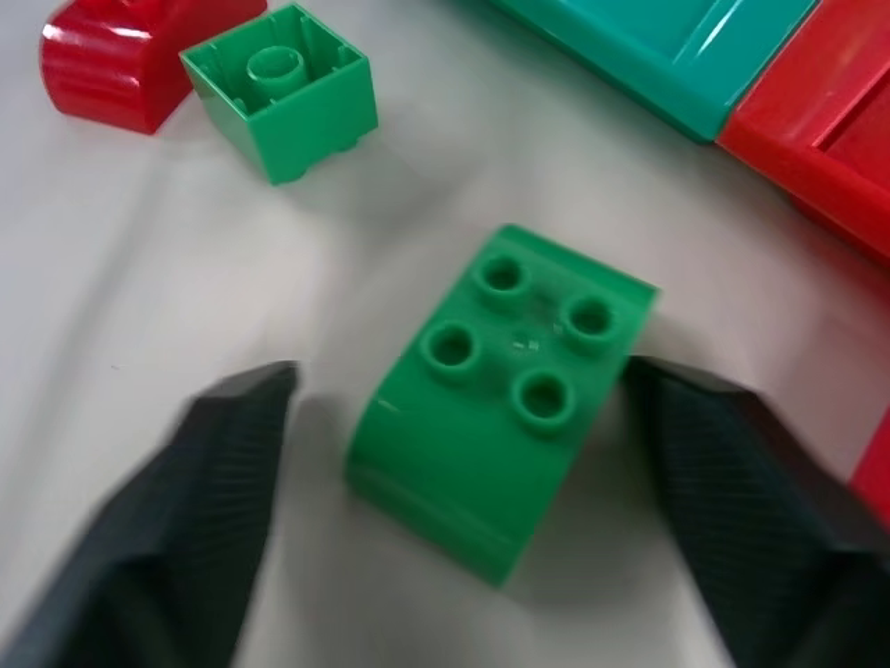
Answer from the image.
### The green four-stud block length? Give it in cm.
5.3 cm.

### Grasp planning: width of the green four-stud block? Give it in cm.
3.0 cm.

### Where along the depth axis is the green four-stud block, counting from the camera? Give it in cm.
8.1 cm.

